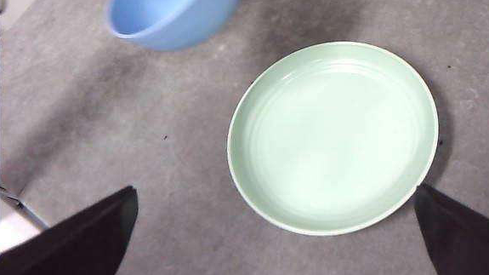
[INFO] the blue bowl seen at x=193, y=6 left/right of gripper: left
[INFO] fingertip plane to the blue bowl seen at x=193, y=6: 21.6 cm
[INFO] gripper line to the blue bowl seen at x=193, y=6, vertical (wrist cam): 3.4 cm up
[INFO] fingers to the green plate seen at x=332, y=135 forward along the approach axis: 23.6 cm
[INFO] TCP lateral offset to the green plate seen at x=332, y=135: 5.5 cm to the right
